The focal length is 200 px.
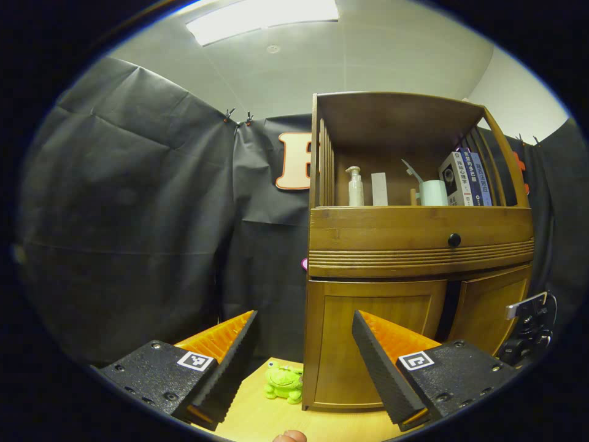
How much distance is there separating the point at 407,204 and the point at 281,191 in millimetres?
502

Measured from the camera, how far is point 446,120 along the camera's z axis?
0.422 metres

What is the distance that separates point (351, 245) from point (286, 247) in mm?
445

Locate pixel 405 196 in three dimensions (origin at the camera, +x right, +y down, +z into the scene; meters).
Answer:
(0.399, -0.101, 0.621)

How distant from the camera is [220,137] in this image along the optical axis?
2.355ft

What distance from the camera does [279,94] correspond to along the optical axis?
161.5 centimetres

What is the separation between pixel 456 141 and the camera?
50.6cm

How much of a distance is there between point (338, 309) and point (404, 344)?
0.243m

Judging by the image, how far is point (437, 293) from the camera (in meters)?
0.254

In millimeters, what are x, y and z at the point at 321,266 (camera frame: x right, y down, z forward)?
(45, 89, 324)

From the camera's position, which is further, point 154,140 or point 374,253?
point 154,140

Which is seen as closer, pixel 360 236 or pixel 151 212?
pixel 360 236

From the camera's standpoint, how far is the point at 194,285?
1.659 feet

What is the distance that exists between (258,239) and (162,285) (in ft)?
1.322

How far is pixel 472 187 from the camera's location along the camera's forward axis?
0.405 meters

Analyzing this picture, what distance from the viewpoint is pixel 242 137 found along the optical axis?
85.1 cm

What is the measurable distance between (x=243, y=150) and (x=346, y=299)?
0.804m

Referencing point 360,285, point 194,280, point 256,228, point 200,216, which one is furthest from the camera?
point 256,228

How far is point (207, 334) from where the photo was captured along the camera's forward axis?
0.095 meters

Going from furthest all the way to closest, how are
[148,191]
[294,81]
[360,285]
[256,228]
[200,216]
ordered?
[294,81] > [256,228] > [200,216] > [148,191] > [360,285]

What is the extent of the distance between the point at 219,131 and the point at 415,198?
79.5 cm

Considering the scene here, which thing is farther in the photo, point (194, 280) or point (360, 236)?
point (194, 280)

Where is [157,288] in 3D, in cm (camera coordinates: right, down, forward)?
(-36.8, 20.2, 40.3)
